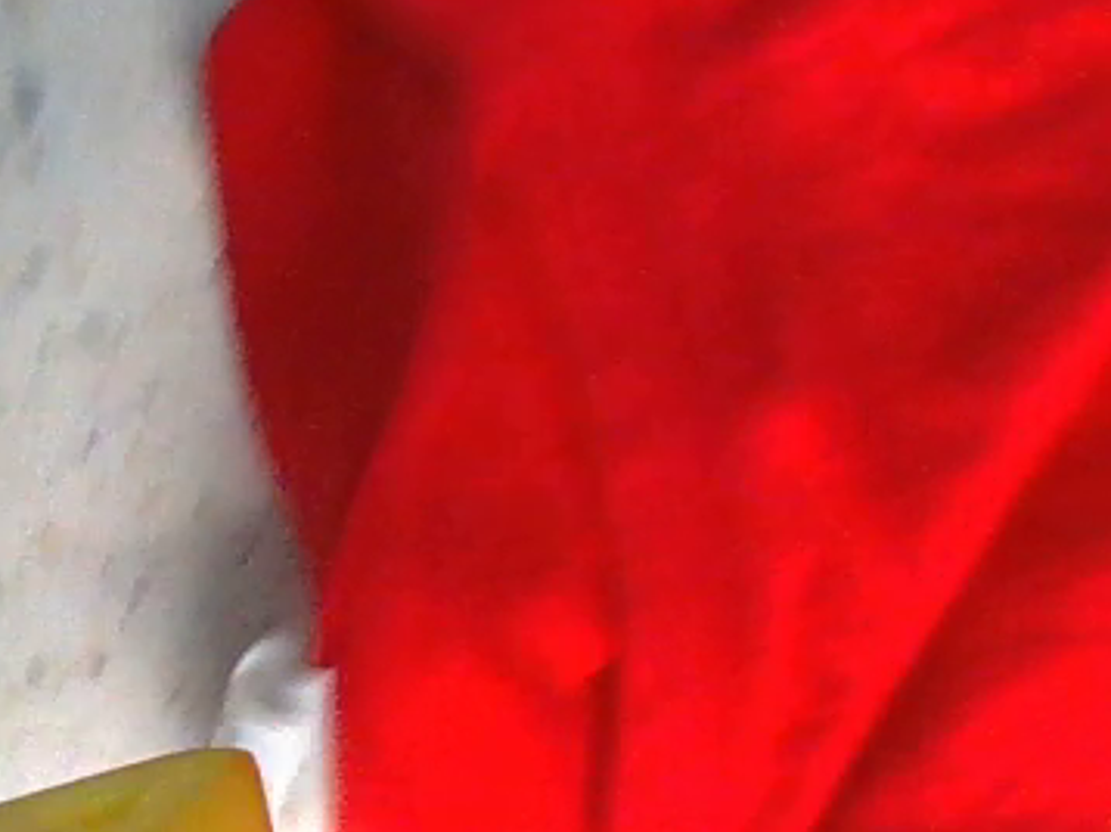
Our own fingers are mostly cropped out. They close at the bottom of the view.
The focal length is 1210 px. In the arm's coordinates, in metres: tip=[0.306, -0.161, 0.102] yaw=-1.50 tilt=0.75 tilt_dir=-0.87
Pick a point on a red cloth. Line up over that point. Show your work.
Red cloth: at (889, 346)
Going straight down, the gripper lands at: (365, 636)
Offset right in the image ≈ 0.079 m
Offset up in the image ≈ 0.034 m
Image right, in the arm's axes = (cos(yaw), sin(yaw)) = (cos(-1.50), sin(-1.50)) = (0.071, -0.997)
Image up, in the arm's axes = (-sin(yaw), cos(yaw)) = (0.997, 0.071)
Move = offset right · image right + offset up · image up = 0.079 · (0.071, -0.997) + 0.034 · (0.997, 0.071) = (0.040, -0.076) m
New position = tip + move = (0.306, -0.161) + (0.040, -0.076) = (0.346, -0.237) m
Length of the move = √(0.040² + (-0.076)²) = 0.086 m
Lined up before moving (within 0.02 m)? 0.086 ≥ 0.02, so no
